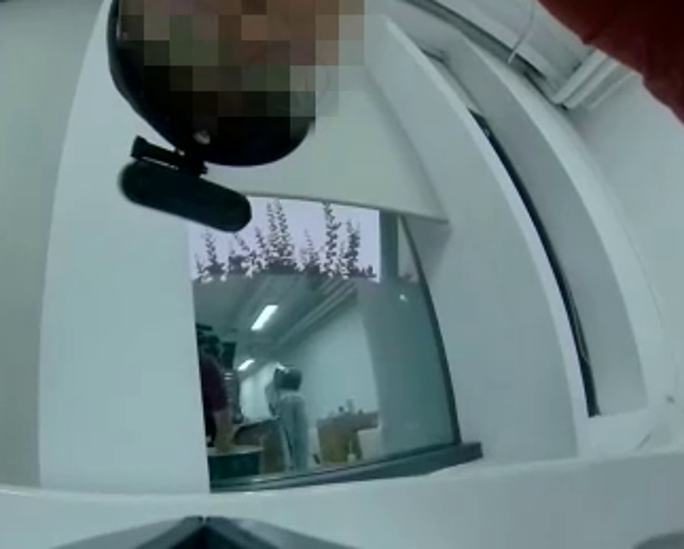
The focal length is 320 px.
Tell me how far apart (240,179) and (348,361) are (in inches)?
22.90

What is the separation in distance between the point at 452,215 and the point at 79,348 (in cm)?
106.7

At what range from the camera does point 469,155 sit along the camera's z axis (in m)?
1.053

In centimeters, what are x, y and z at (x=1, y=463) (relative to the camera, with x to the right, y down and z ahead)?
(-50.5, 26.9, 23.9)

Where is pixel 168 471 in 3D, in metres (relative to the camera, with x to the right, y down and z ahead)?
(-0.177, 0.212, 0.265)

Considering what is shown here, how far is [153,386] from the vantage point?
0.989ft

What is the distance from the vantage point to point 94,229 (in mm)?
356

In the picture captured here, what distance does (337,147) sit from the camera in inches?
38.92

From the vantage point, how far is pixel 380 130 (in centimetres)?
116.3

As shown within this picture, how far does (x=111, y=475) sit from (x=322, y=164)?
87.4 centimetres

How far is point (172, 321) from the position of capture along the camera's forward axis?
0.352m

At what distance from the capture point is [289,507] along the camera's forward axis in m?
0.283

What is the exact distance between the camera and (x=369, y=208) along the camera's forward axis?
0.920 metres

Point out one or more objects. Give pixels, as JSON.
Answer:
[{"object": "window", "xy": [327, 338]}]

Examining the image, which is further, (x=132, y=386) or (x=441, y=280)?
(x=441, y=280)

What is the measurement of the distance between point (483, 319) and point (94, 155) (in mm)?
1006

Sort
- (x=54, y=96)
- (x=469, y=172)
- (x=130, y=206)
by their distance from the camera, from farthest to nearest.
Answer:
(x=469, y=172), (x=54, y=96), (x=130, y=206)

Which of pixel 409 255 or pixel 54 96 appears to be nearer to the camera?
pixel 54 96
